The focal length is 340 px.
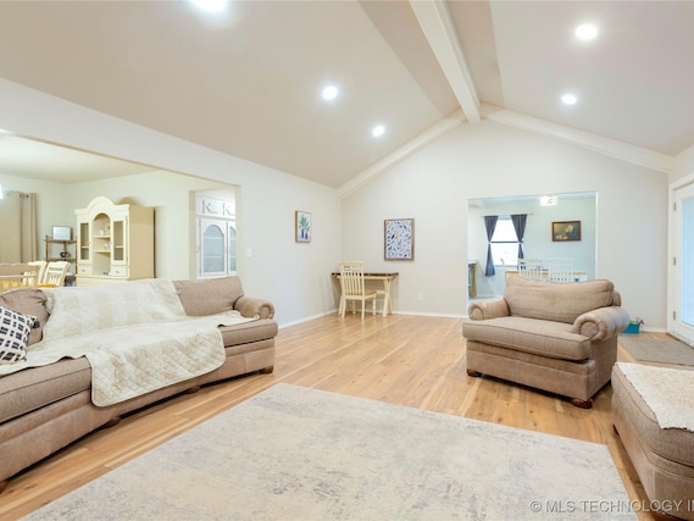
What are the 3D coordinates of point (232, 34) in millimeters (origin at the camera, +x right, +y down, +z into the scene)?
(-932, -1850, 2818)

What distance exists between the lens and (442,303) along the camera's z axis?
5892 mm

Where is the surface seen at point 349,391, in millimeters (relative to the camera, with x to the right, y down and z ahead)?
(26, 1050, 2727)

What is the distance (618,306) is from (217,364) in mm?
3444

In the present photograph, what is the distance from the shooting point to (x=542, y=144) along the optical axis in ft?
16.8

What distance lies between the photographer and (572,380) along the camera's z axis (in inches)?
93.1

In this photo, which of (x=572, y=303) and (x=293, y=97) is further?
(x=293, y=97)

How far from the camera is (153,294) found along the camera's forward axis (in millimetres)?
3249

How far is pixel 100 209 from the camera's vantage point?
5837 millimetres

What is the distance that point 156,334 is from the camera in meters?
2.66

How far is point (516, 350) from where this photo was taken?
268 centimetres

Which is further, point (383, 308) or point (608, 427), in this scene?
point (383, 308)

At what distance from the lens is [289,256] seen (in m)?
5.45

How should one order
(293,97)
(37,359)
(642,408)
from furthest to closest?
(293,97), (37,359), (642,408)

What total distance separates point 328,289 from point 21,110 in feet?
15.4

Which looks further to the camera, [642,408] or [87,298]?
[87,298]

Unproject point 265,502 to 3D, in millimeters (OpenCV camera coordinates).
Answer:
(-358, 1070, 1519)

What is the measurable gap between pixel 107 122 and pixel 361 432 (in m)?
3.36

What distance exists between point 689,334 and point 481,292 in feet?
15.2

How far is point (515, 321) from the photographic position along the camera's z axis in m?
2.92

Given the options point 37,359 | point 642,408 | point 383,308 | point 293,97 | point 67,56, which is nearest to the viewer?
point 642,408

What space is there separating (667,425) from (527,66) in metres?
3.71

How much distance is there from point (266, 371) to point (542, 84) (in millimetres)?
4440
